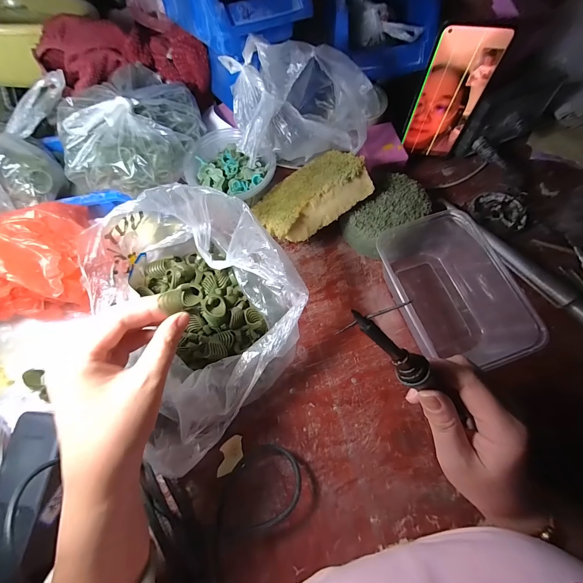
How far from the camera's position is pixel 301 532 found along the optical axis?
0.924 feet

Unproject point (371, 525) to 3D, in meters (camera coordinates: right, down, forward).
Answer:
(0.077, 0.226, 0.282)

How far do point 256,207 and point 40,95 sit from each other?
27.6 centimetres

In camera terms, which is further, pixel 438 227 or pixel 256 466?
pixel 438 227

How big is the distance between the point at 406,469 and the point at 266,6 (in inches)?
20.00

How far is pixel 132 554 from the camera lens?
194 millimetres

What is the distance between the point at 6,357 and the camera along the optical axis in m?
0.315

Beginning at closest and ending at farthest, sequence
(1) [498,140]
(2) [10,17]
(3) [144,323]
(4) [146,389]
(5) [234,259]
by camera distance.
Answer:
(4) [146,389] → (3) [144,323] → (5) [234,259] → (1) [498,140] → (2) [10,17]

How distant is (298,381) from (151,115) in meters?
0.364

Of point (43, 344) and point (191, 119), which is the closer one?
point (43, 344)

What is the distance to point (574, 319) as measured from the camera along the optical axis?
0.335 m

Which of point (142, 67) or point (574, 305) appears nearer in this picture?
point (574, 305)

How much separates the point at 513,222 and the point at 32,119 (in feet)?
1.975

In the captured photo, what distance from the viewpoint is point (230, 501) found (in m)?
0.286

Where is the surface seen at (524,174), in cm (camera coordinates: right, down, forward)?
(33.2, -16.7, 41.6)

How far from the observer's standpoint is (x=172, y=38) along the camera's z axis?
1.242 feet

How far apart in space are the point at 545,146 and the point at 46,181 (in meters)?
0.649

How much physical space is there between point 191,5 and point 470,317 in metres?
0.475

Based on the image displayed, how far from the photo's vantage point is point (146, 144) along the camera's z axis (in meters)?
0.327

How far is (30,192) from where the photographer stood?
302mm

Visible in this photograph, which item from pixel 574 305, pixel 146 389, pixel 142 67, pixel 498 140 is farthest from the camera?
pixel 498 140

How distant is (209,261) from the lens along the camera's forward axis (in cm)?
31.3

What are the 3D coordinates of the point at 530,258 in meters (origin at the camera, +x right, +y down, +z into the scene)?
(0.302, -0.041, 0.369)
